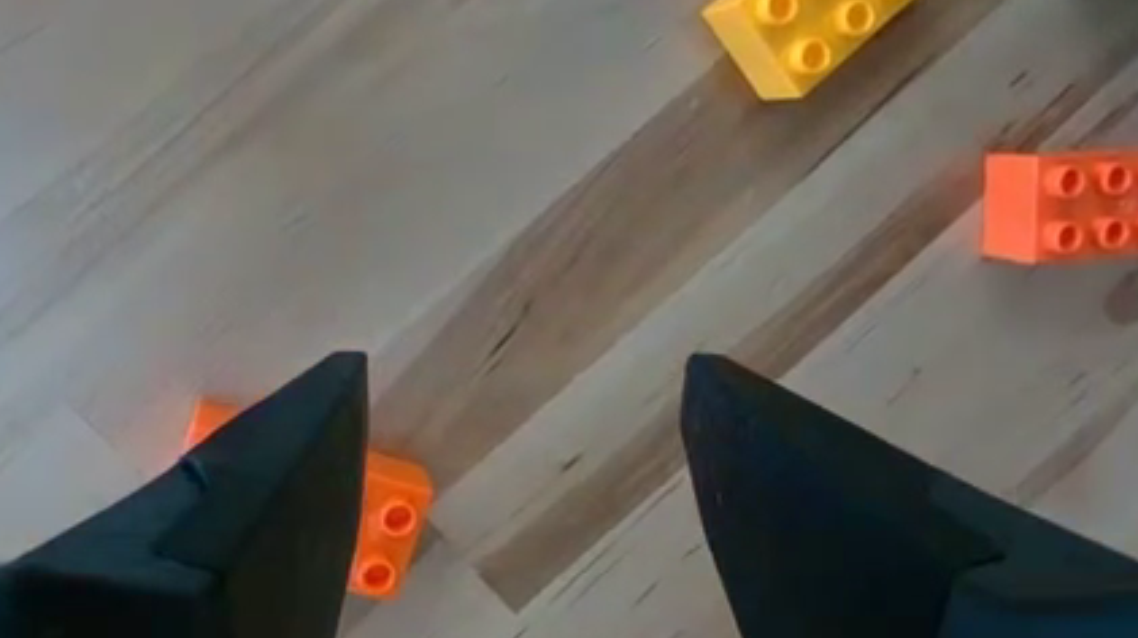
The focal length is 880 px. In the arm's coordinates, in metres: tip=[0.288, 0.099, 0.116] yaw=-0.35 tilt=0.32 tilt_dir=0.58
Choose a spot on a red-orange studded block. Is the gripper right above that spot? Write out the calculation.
Red-orange studded block: at (396, 482)
Spot straight below the gripper: (410, 275)
Offset right in the picture ≈ -0.005 m
Offset up in the picture ≈ -0.052 m
Picture right, in the arm's axes = (cos(yaw), sin(yaw)) = (cos(-0.35), sin(-0.35)) = (0.939, -0.343)
Picture up, in the arm's axes = (-sin(yaw), cos(yaw)) = (0.343, 0.939)
Move = offset right × picture right + offset up × picture up = -0.005 × (0.939, -0.343) + (-0.052) × (0.343, 0.939) = (-0.023, -0.047) m
Target = tip + move = (0.288, 0.099) + (-0.023, -0.047) = (0.265, 0.052) m
Distance to move = √((-0.023)² + (-0.047)²) = 0.052 m
Lined up (within 0.02 m)? 0.052 ≥ 0.02, so no
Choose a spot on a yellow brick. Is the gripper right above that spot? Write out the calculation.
Yellow brick: at (793, 20)
Spot straight below the gripper: (410, 275)
Offset right in the picture ≈ 0.099 m
Offset up in the picture ≈ 0.065 m
Picture right, in the arm's axes = (cos(yaw), sin(yaw)) = (cos(-0.35), sin(-0.35)) = (0.939, -0.343)
Picture up, in the arm's axes = (-sin(yaw), cos(yaw)) = (0.343, 0.939)
Move = offset right × picture right + offset up × picture up = 0.099 × (0.939, -0.343) + 0.065 × (0.343, 0.939) = (0.115, 0.027) m
Target = tip + move = (0.288, 0.099) + (0.115, 0.027) = (0.403, 0.126) m
Distance to move = √(0.115² + 0.027²) = 0.118 m
Lined up (within 0.02 m)? 0.118 ≥ 0.02, so no
